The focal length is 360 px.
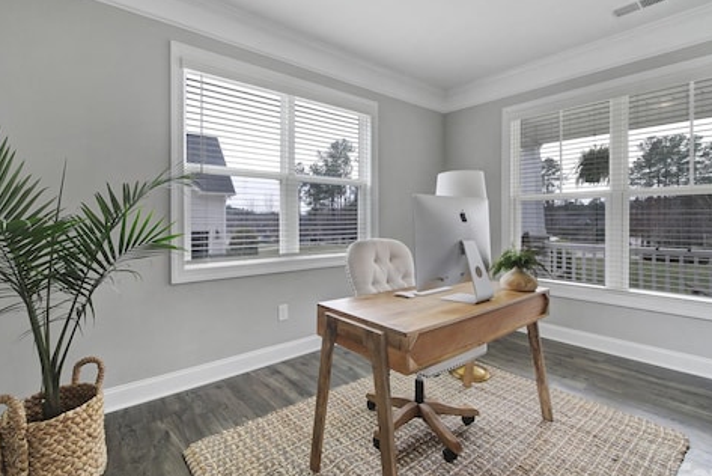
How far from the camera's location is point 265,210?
2.89 metres

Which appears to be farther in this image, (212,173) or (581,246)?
(581,246)

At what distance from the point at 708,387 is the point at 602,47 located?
2.69m

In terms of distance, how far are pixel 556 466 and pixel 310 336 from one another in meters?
1.97

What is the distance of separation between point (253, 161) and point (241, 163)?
0.10m

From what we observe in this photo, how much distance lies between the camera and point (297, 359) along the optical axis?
2981 millimetres

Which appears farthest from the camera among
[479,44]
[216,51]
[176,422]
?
[479,44]

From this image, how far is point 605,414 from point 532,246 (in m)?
1.85

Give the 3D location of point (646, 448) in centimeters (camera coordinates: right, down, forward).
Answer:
(143, 103, 186)

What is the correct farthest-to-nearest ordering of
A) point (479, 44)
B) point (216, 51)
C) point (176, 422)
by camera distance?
point (479, 44)
point (216, 51)
point (176, 422)

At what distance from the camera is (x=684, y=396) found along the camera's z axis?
95.0 inches

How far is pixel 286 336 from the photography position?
9.87 feet

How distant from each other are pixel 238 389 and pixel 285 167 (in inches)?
67.0

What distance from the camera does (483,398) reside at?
2.33 meters

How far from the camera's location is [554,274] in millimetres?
3558

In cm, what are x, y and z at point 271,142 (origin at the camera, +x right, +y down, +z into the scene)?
(-69, -78, 287)

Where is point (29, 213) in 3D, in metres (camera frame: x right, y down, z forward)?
(-1.84, -0.14, 1.96)

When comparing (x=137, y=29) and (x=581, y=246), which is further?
(x=581, y=246)

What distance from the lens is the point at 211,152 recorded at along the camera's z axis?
2.54m

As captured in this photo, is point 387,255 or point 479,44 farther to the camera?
point 479,44

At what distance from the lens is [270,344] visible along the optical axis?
2.89 metres

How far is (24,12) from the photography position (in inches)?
72.4

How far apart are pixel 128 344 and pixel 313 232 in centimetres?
161
